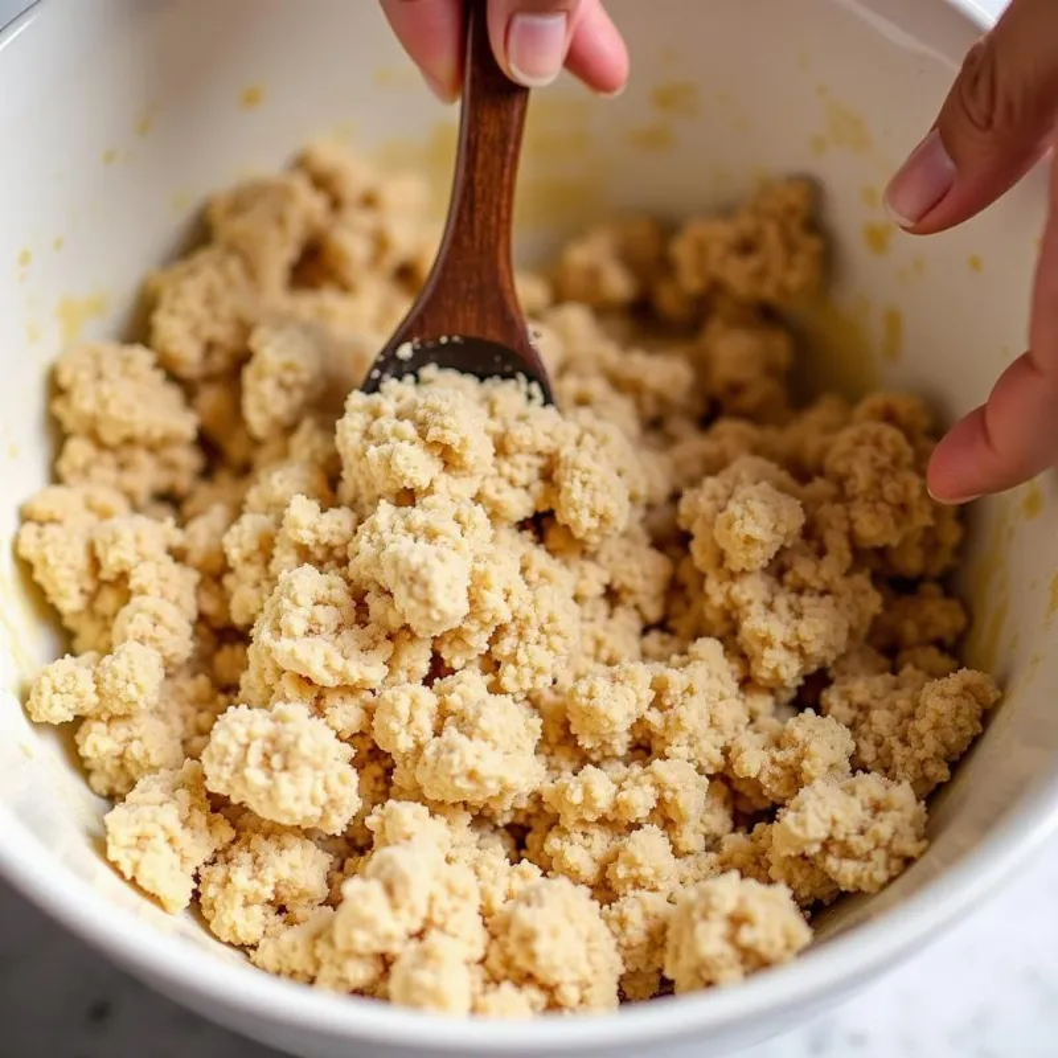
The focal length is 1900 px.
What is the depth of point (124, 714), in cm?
34.3
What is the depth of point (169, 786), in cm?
33.3
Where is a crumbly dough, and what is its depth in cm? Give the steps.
Location: (493, 607)
Edge pixels: (31, 501), (983, 720)
Span in the image = sqrt((983 - 31)^2 + (720 - 501)^2) = 977 px
Actual span: about 18.0 cm
Depth = focal length * actual span / span in the image = 1900 * 18.0 / 977 = 35.0 cm
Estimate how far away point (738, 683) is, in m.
0.35
